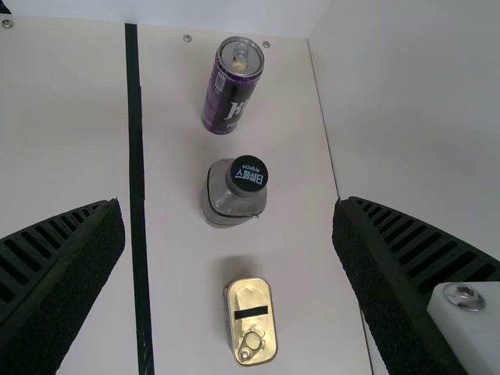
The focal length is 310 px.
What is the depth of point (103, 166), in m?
0.42
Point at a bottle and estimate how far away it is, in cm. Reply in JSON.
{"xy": [235, 191], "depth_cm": 29.9}
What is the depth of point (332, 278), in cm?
46.5
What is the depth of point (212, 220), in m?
0.38
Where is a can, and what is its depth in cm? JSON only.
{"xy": [238, 66], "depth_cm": 34.6}
